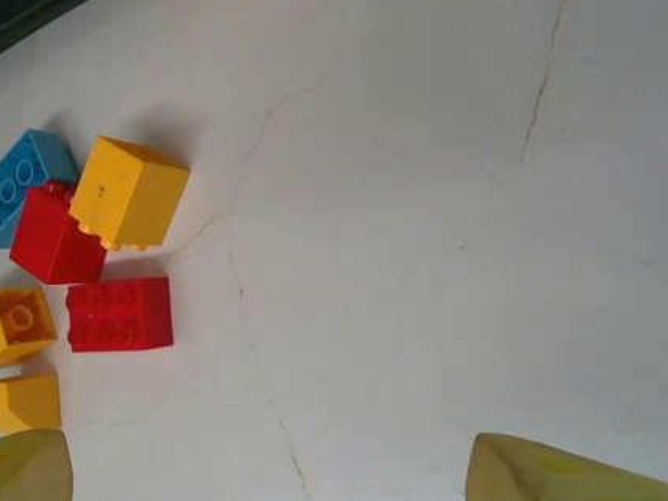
In a vertically flipped version of this photo, is the blue lego at (38, 158) on the left or right?
left
To separate the blue lego at (38, 158) from the gripper, is it good advice to move the blue lego at (38, 158) toward the camera image's right?
no
